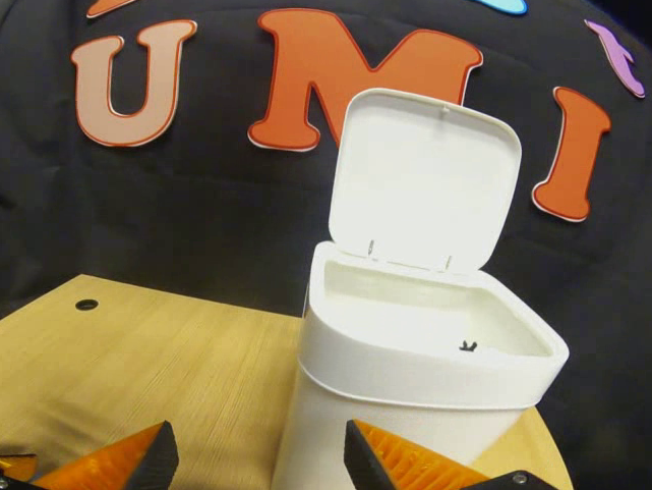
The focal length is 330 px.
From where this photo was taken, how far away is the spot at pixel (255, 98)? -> It's about 497 mm away.
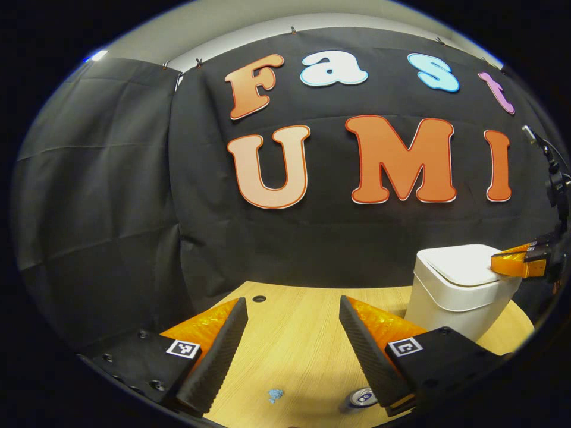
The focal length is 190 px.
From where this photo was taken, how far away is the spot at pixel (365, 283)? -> It's about 570 mm away.
